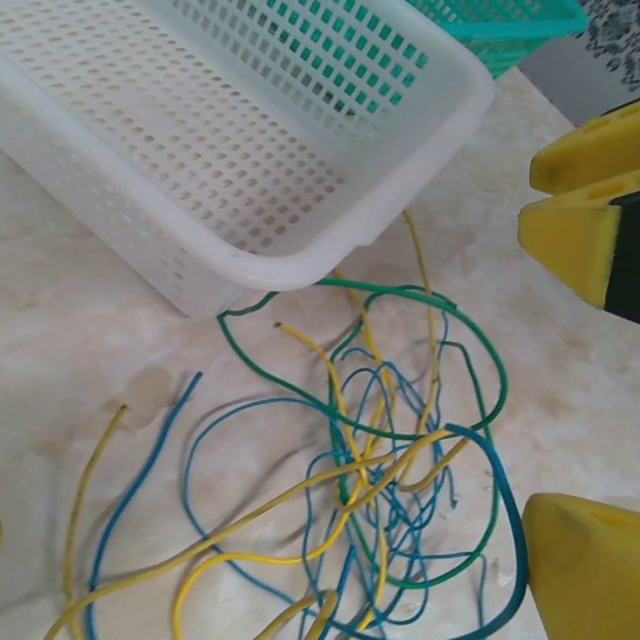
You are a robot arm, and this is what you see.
The gripper is, relative to the white basket at <232, 140> in this image, on the right.
If the robot picked up the teal basket at <502, 32>, it would carry it to the white basket at <232, 140> by moving it to the left in the frame.
In image terms, the vertical direction the white basket at <232, 140> must move to reach the teal basket at <502, 32> is up.
